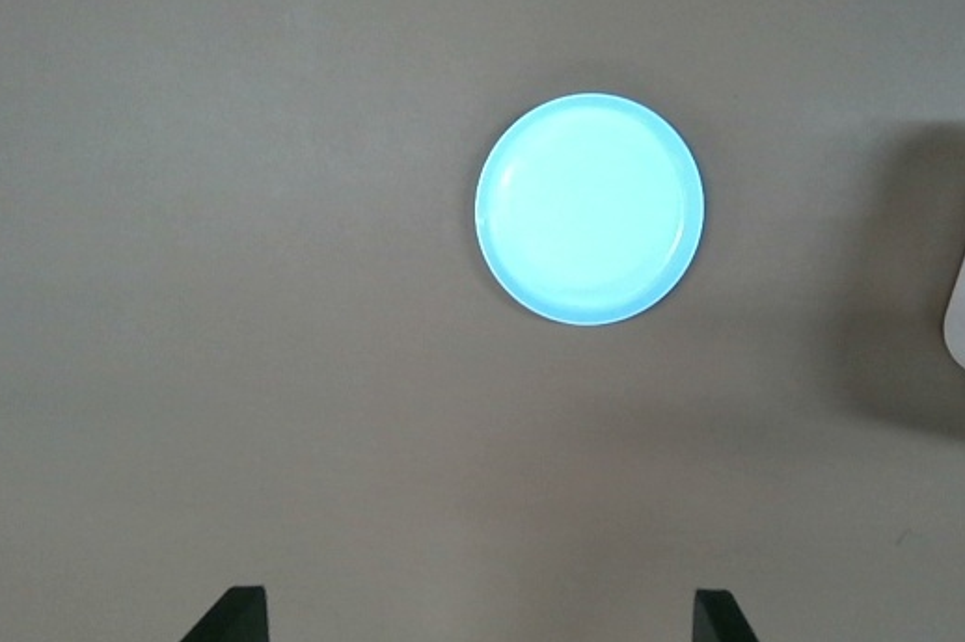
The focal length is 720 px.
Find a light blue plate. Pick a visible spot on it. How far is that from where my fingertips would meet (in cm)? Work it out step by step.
Where the fingertips would meet: at (480, 630), depth ≈ 16.4 cm
Light blue plate: at (587, 205), depth ≈ 59.7 cm
Forward = object depth − fingertip depth = 59.7 − 16.4 = 43.3 cm
Right of the fingertips ≈ 6.2 cm
Down from the fingertips ≈ -18.8 cm
Total distance = √(forward² + right² + down²) = √(43.3² + 6.2² + (-18.8)²) = 47.6 cm
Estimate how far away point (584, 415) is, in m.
0.640
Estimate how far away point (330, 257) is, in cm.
61.7
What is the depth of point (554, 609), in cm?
67.8
